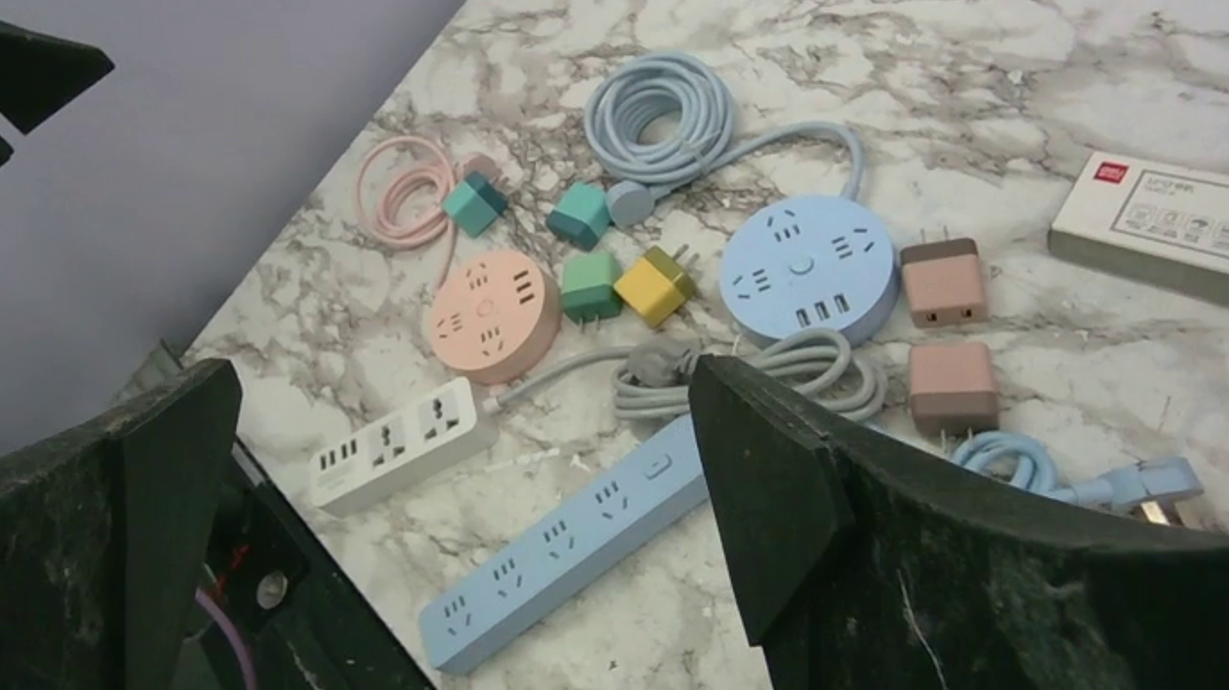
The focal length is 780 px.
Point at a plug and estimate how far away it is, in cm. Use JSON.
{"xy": [656, 285], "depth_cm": 55.1}
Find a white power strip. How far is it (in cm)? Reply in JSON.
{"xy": [436, 432], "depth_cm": 58.1}
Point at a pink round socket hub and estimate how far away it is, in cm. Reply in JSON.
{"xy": [493, 321], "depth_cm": 60.9}
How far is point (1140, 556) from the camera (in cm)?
4.7
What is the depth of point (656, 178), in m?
0.593
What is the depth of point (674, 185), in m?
0.603
